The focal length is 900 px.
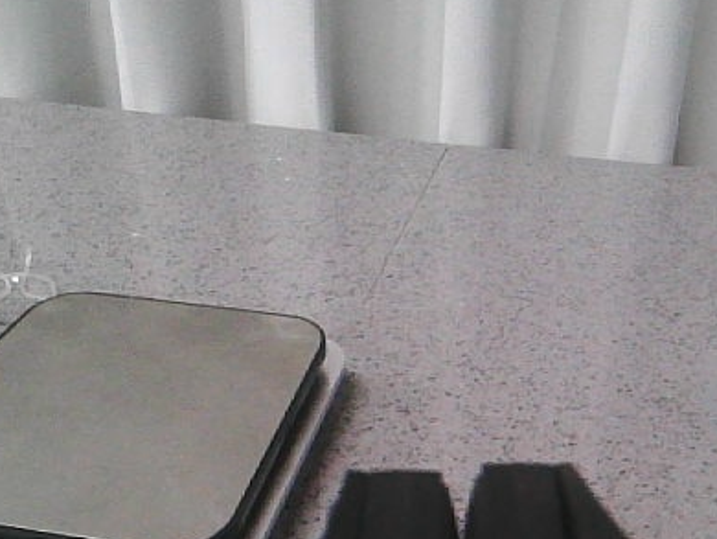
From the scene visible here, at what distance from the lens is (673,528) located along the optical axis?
0.343 meters

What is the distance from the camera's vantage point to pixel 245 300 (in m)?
0.500

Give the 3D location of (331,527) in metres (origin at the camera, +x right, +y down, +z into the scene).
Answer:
(-0.003, 0.027, 0.096)

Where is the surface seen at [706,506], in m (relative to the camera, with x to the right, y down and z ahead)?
(0.140, 0.095, 0.353)

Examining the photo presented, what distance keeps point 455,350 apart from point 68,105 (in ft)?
1.494

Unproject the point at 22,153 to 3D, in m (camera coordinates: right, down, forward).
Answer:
(-0.240, -0.083, 0.682)

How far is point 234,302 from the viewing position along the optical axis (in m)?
0.498

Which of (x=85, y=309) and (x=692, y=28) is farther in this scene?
(x=692, y=28)

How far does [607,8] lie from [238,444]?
1.503ft

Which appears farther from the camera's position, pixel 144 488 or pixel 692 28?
pixel 692 28

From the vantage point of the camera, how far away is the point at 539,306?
1.607 ft

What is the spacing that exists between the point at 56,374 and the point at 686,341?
301 millimetres

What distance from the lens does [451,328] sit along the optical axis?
47.1 cm

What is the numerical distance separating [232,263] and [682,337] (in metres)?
0.257

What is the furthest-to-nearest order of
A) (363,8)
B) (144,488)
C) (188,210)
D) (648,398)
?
(363,8) > (188,210) > (648,398) > (144,488)

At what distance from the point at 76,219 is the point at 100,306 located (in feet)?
0.599

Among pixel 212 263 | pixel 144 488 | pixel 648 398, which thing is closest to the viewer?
pixel 144 488

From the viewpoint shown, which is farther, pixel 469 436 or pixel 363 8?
pixel 363 8

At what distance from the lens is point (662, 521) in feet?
1.139

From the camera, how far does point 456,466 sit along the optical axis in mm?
378

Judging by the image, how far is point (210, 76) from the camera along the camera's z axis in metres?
0.771

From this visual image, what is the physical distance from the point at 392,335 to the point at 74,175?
0.294 m

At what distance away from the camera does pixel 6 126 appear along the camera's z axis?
727 millimetres
